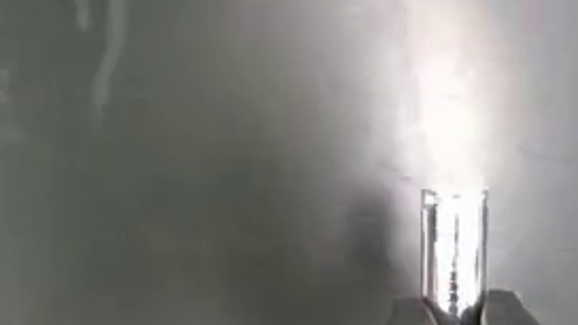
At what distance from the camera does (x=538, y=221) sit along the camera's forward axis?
0.148 m

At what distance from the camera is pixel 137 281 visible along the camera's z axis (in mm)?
149

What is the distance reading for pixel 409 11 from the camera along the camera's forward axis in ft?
0.489

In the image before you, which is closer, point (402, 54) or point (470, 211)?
point (470, 211)

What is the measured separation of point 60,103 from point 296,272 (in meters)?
0.061

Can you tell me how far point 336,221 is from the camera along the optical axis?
0.148 m

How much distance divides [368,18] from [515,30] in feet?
0.106

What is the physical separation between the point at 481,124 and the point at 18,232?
10.1cm

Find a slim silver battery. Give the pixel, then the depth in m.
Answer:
(453, 241), 0.099 m

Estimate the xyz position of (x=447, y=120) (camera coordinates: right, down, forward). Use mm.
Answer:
(35, -9, 149)

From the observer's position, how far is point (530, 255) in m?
0.148

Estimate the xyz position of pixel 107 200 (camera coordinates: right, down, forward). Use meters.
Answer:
(-0.038, 0.008, 0.149)

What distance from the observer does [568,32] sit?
149 mm

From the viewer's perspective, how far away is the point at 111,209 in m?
0.149

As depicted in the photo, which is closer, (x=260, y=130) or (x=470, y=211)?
(x=470, y=211)

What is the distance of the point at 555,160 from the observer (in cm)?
14.8

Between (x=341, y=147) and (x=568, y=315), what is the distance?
64mm
